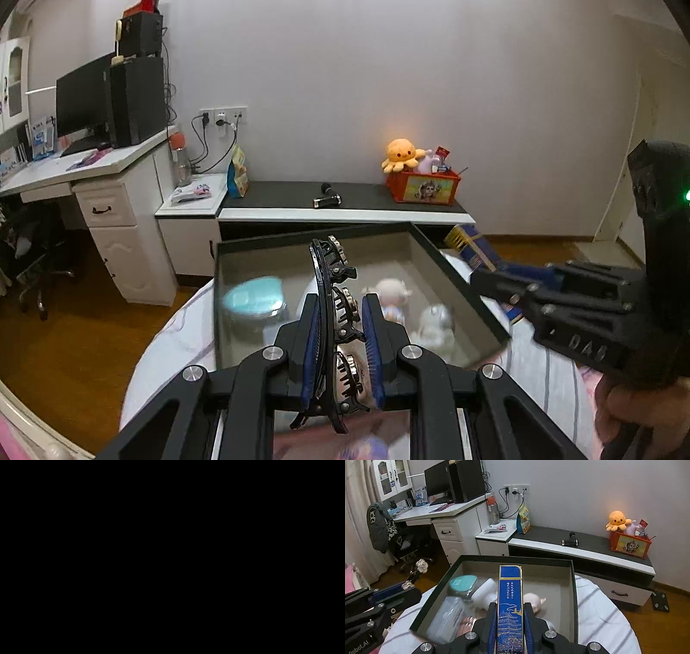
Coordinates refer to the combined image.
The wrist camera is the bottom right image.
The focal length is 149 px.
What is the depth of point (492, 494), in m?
1.283
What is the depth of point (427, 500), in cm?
168.0
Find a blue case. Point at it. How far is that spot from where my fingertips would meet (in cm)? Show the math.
Where the fingertips would meet: pixel (510, 611), depth ≈ 12.9 cm
Blue case: pixel (510, 612), depth ≈ 10.8 cm
Forward = object depth - fingertip depth = 10.8 - 12.9 = -2.1 cm
Right of the fingertips ≈ 0.0 cm
Down from the fingertips ≈ -0.5 cm
Straight-line distance = sqrt(forward^2 + right^2 + down^2) = sqrt((-2.1)^2 + 0.0^2 + (-0.5)^2) = 2.2 cm
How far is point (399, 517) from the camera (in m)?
1.446
